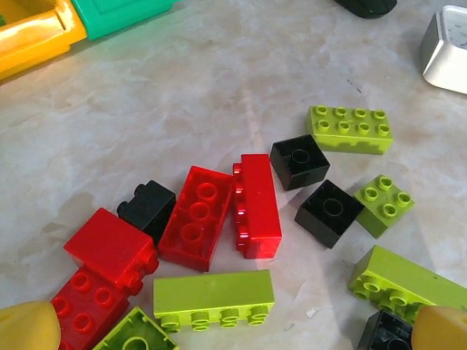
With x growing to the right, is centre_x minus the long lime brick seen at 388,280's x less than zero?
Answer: yes
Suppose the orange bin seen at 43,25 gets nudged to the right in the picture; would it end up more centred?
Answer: yes
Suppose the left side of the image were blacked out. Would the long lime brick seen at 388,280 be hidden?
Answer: no
